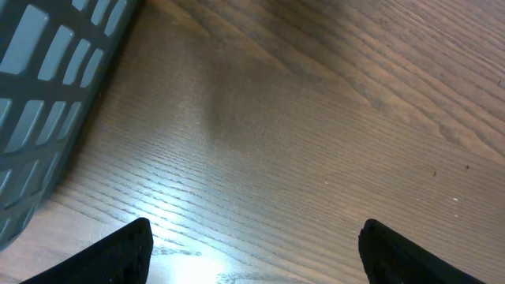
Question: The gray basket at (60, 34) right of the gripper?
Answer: no

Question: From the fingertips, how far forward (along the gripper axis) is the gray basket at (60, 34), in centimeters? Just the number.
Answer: 5.2

